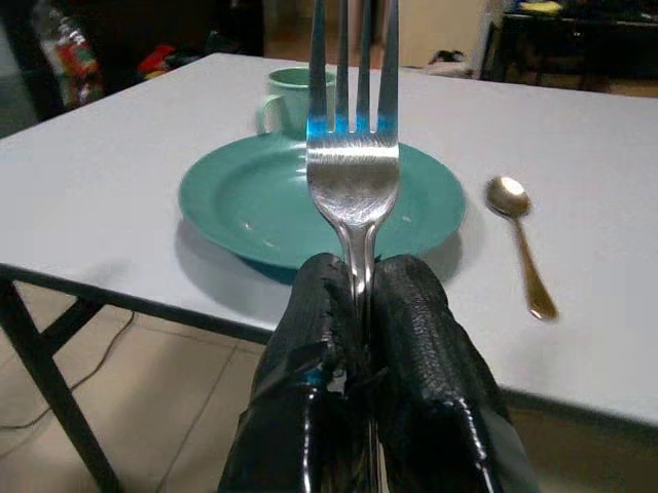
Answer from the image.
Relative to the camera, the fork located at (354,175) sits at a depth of 11.8 cm.
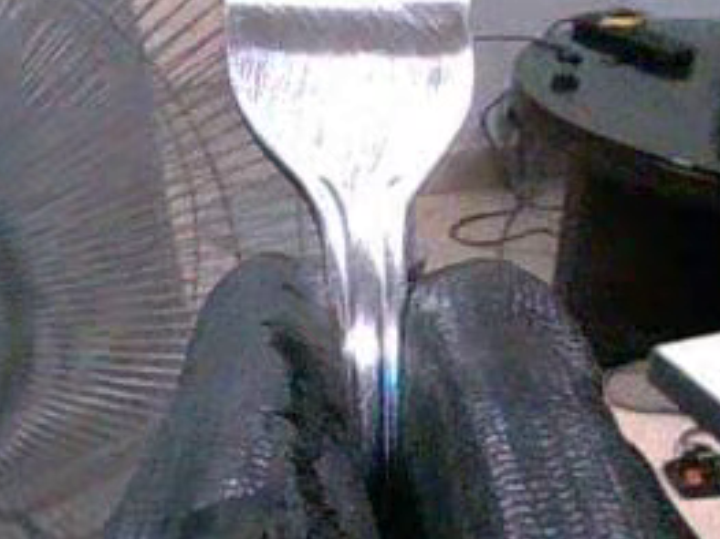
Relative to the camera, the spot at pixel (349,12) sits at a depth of 11.2 cm.
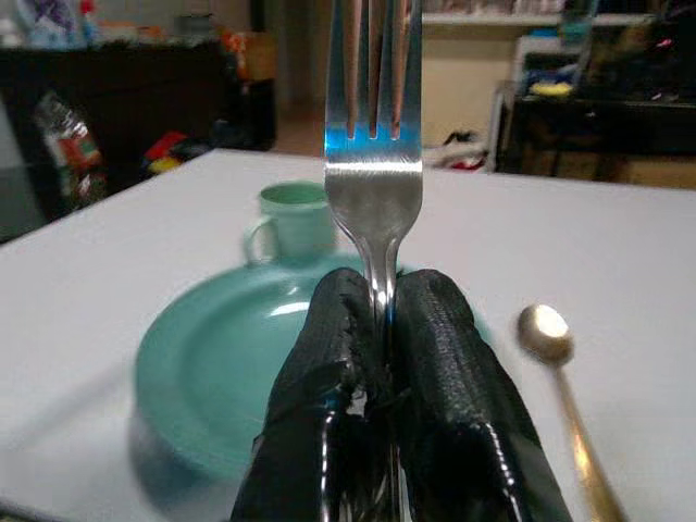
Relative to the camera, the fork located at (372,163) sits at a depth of 11.4 cm.
